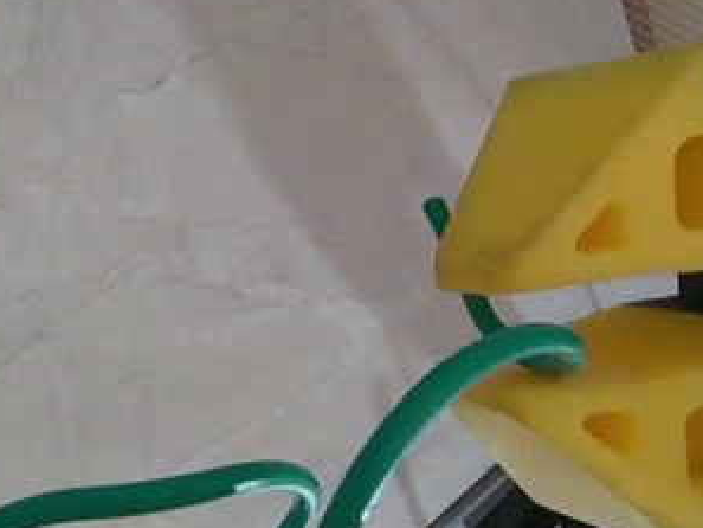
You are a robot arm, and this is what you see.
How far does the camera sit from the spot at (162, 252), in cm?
35.7 cm.
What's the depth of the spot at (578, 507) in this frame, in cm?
12.3 cm.
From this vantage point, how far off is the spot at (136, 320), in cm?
34.5 cm.
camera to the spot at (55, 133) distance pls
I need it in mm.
330 mm.
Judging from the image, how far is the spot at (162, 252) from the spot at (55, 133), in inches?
2.4 in.
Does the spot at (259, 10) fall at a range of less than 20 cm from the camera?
No.
